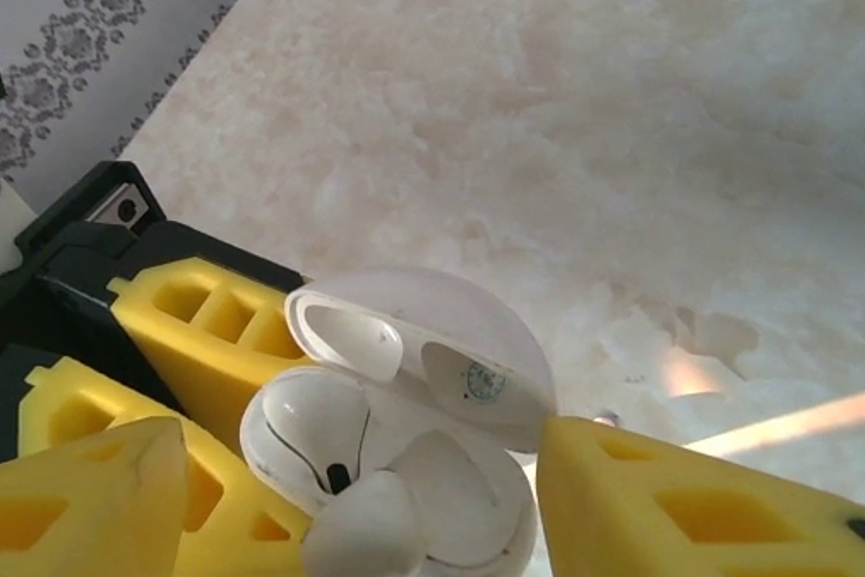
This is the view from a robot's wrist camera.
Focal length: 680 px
How far is the earbud near (367, 538) from the end effector fingertips (cm)? Answer: approx. 1.1 cm
